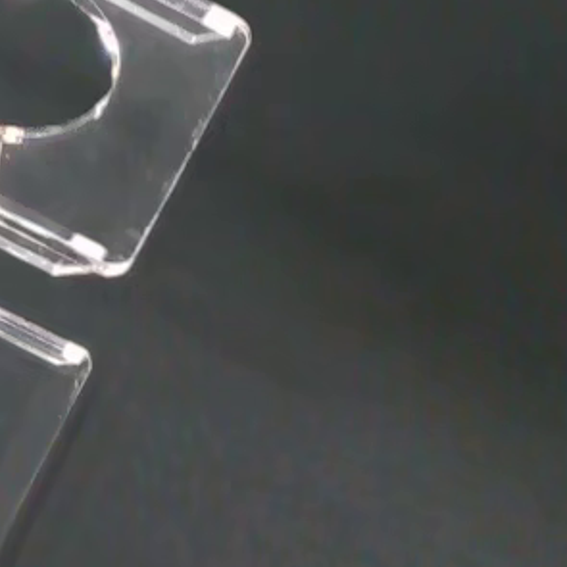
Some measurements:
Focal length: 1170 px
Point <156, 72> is 18.4 centimetres above the table.
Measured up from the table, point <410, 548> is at 0.0 centimetres.
